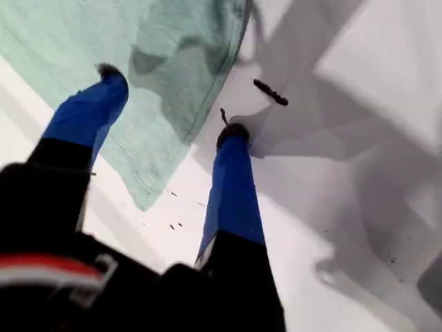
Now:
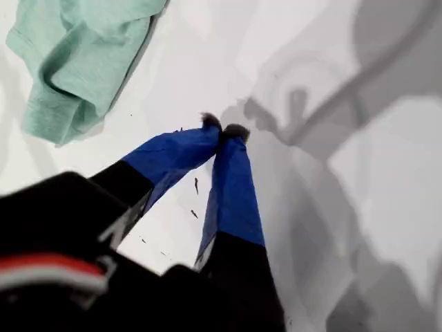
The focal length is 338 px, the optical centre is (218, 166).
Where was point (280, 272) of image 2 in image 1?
[367, 213]
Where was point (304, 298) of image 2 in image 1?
[409, 238]
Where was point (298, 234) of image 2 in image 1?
[384, 160]
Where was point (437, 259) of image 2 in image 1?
out of view
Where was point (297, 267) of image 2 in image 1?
[391, 202]
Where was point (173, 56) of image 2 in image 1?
out of view
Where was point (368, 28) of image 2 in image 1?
out of view
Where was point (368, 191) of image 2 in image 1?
out of view
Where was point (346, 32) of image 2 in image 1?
out of view
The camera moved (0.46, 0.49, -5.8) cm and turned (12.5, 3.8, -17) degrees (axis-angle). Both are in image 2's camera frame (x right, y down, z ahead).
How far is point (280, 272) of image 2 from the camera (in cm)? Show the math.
Same point in image 1: (367, 213)
Lens distortion: small
Corrected for the turn = (367, 213) rotated by (-12.5, -3.8, 17) degrees = (318, 330)
Disparity in y = 330 - 272 = 58 px
Pixels from centre = 330 - 166 = 164 px
Depth = (focal length × move down - pixels from centre × move ahead) / disparity = (338 × 0.49 - 164 × (-5.8)) / 58 = (165.62 - (-951.2)) / 58 = 1116.82 / 58 = 19.3 cm
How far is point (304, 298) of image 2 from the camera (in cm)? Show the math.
Same point in image 1: (409, 238)
Lens distortion: small
Corrected for the turn = (409, 238) rotated by (-12.5, -3.8, 17) degrees = (355, 370)
Disparity in y = 370 - 298 = 72 px
Pixels from centre = 370 - 166 = 204 px
Depth = (focal length × move down - pixels from centre × move ahead) / disparity = (338 × 0.49 - 204 × (-5.8)) / 72 = (165.62 - (-1183.2)) / 72 = 1348.82 / 72 = 18.7 cm
